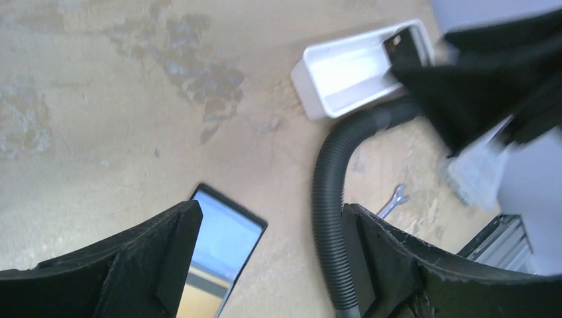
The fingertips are 225mm off the table.
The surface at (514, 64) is 291mm above the table.
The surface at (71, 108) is 0mm above the table.
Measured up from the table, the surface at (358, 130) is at 43mm.
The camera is 363mm above the table.
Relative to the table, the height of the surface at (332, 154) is 35mm.
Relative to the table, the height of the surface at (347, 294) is 41mm.
